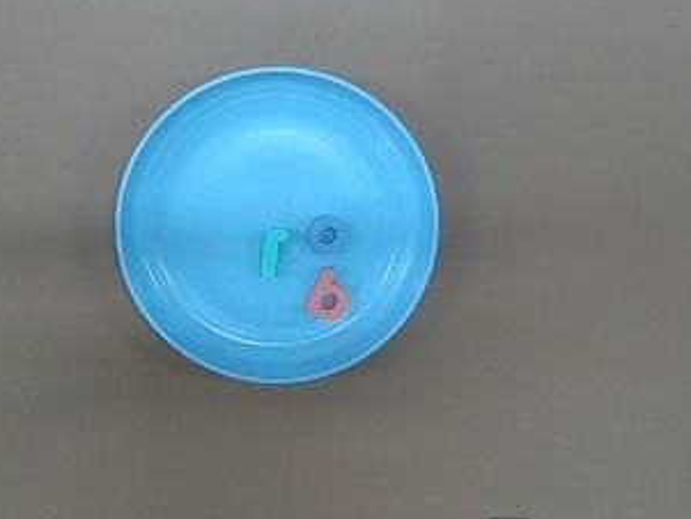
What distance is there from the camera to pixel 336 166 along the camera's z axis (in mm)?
558

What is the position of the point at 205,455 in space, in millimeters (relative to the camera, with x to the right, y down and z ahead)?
(-94, 130, 598)

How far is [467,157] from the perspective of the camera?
57.1 cm

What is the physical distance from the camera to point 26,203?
1.798 feet

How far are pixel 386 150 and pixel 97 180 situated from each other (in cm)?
18.2

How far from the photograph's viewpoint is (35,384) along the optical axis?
1.887 ft

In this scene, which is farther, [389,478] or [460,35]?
[389,478]

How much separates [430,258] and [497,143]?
8.6cm

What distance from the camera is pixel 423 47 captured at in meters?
0.552

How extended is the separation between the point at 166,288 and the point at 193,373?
6.4cm

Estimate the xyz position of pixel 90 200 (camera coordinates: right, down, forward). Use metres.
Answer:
(-0.161, -0.037, 0.552)

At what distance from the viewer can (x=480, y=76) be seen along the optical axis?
1.838 feet

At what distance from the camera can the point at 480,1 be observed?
550 mm

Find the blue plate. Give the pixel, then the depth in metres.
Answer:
[210, 171], 0.551 metres

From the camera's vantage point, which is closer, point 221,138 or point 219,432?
point 221,138

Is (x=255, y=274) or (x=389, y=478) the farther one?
(x=389, y=478)

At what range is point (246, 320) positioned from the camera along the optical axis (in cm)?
57.3

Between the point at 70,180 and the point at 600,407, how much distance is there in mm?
382
